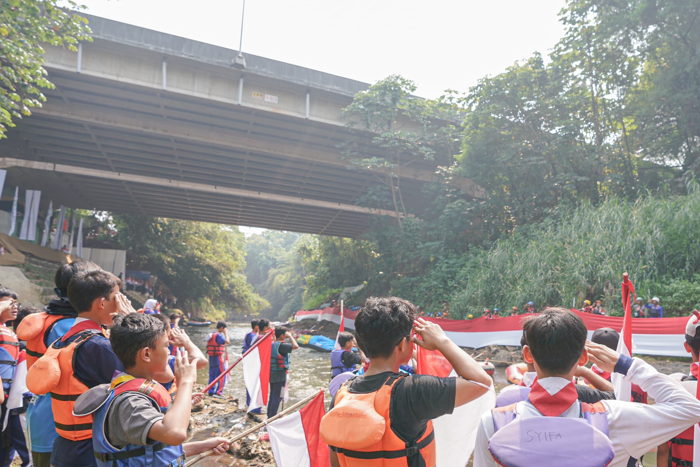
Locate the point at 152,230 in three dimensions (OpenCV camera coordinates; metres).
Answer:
(-14.73, -0.24, 39.38)

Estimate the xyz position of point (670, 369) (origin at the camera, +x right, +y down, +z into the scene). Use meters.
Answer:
(6.63, 2.82, 9.02)

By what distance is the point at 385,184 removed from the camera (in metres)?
26.0

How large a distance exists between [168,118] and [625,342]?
22.3 meters

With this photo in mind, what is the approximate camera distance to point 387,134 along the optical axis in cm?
2224

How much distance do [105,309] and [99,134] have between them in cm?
2199

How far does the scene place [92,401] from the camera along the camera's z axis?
2541 millimetres

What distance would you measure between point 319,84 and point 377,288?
1108 cm

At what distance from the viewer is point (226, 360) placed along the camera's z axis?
10.7 meters

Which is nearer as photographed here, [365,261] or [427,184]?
[427,184]

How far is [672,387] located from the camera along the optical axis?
5.98 ft

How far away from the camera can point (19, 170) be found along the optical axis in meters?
25.5

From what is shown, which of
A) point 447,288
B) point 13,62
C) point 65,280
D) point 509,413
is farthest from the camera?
point 447,288

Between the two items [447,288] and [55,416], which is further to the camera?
[447,288]

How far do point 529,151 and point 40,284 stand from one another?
21685 millimetres

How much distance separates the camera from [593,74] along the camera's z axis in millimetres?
18957

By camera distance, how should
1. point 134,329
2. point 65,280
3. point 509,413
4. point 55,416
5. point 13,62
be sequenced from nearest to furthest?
point 509,413, point 134,329, point 55,416, point 65,280, point 13,62

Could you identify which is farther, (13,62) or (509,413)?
(13,62)

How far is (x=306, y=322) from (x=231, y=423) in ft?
83.5

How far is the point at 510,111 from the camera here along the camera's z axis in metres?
20.8

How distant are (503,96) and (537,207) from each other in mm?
5193

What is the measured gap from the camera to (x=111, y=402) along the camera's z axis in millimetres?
2436

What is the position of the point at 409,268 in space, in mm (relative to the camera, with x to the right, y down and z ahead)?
(3198, 1822, 24614)
